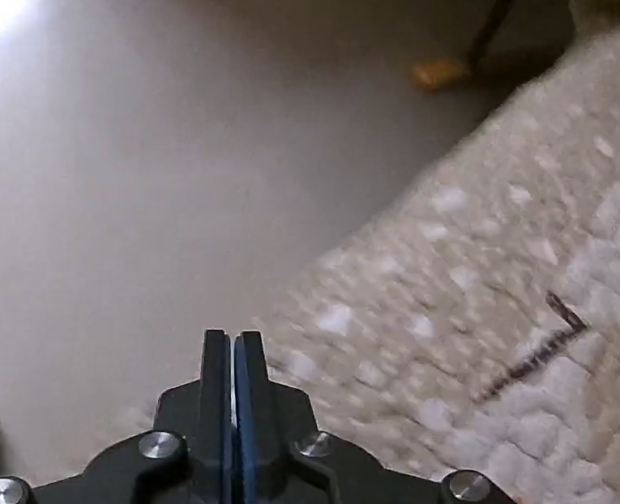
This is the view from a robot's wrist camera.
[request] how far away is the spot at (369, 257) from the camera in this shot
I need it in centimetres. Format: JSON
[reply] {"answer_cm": 23.3}
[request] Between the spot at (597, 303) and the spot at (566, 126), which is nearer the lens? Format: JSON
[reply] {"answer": "spot at (597, 303)"}
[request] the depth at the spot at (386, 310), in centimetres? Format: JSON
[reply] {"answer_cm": 20.5}
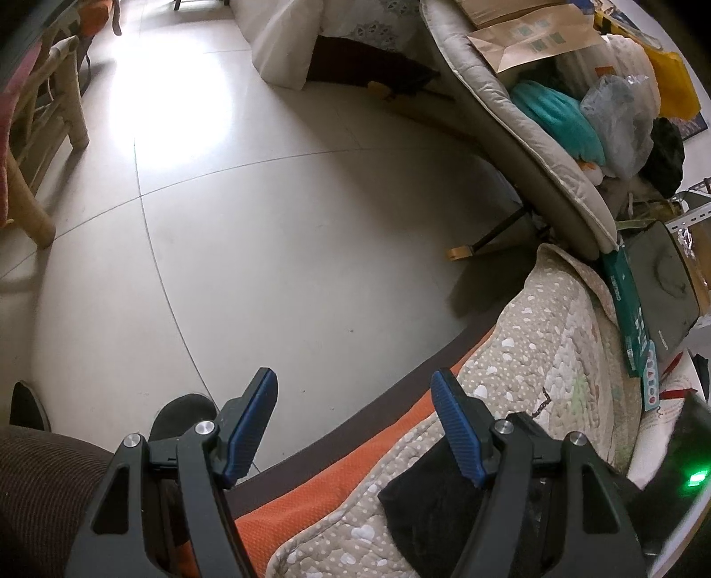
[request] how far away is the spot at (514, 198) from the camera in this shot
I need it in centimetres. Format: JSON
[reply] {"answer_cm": 118.6}
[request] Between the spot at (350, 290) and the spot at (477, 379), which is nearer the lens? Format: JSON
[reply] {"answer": "spot at (477, 379)"}
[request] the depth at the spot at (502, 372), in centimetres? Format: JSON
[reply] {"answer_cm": 27.1}
